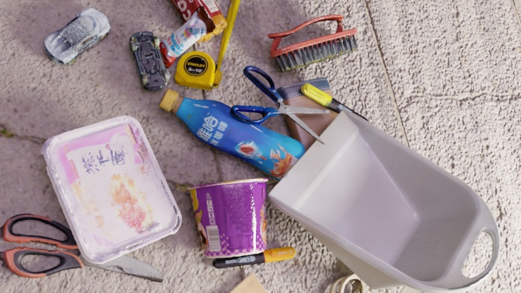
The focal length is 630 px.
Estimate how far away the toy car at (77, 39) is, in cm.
89.4
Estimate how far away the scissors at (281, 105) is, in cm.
92.2
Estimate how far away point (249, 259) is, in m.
0.881
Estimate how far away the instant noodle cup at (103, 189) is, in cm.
82.0
